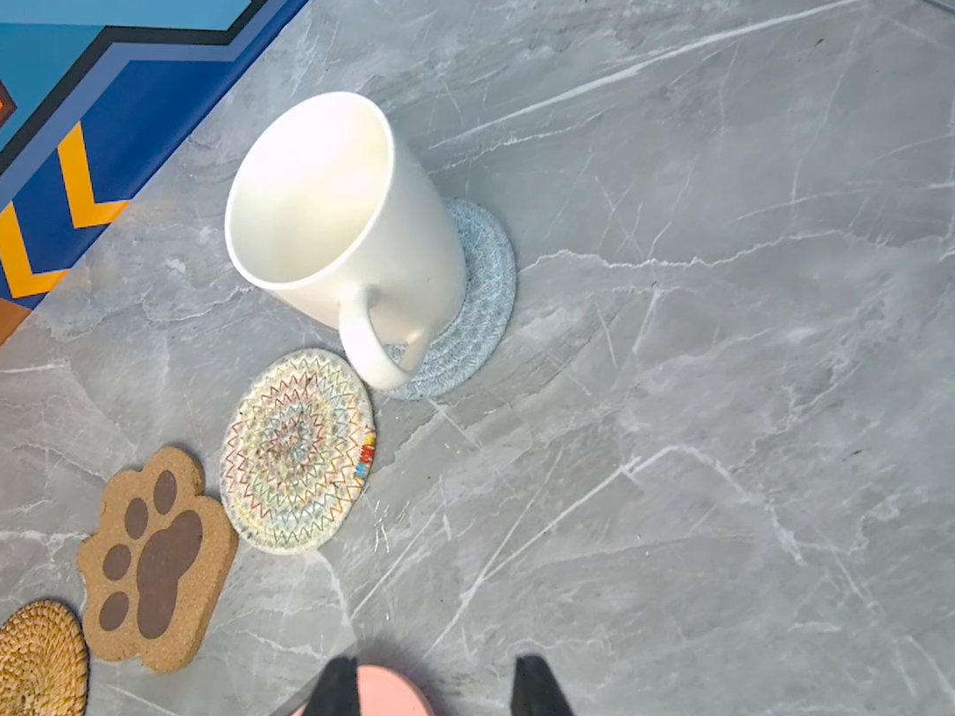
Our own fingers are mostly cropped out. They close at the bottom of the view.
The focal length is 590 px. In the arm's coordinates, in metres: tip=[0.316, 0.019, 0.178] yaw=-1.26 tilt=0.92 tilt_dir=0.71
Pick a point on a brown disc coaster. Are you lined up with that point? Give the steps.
Brown disc coaster: pixel (30, 688)
Spot straight below the gripper: (631, 623)
Gap right in the picture ~ -0.366 m
Gap up in the picture ~ -0.040 m
Picture right, in the arm's axes = (cos(yaw), sin(yaw)) = (cos(-1.26), sin(-1.26)) = (0.306, -0.952)
Picture up, in the arm's axes = (-sin(yaw), cos(yaw)) = (0.952, 0.306)
Move = gap right * picture right + gap up * picture up = -0.366 * (0.306, -0.952) + (-0.040) * (0.952, 0.306) = (-0.150, 0.336) m
Goal = tip + move = (0.316, 0.019) + (-0.150, 0.336) = (0.166, 0.355) m
Distance to move = sqrt((-0.150)**2 + 0.336**2) = 0.368 m
Lined up (within 0.02 m)? 0.368 >= 0.02, so no
